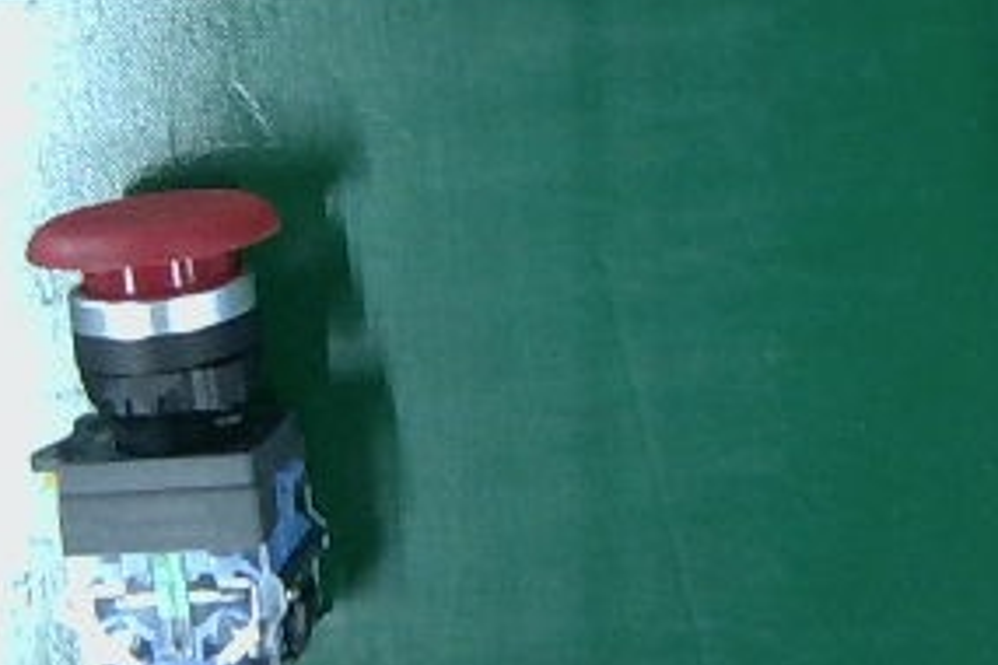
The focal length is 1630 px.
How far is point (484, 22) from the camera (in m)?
0.280
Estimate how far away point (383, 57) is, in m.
0.281
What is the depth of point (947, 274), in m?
0.282
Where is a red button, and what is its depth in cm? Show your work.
Location: (148, 246)
Endpoints: (48, 265), (279, 222)
Size in pixels = √((279 - 48)² + (265 - 222)²) = 235 px
Real size ≈ 3.8 cm
Distance from the camera = focal length × real size / size in pixels = 1630 × 3.8 / 235 = 26.4 cm
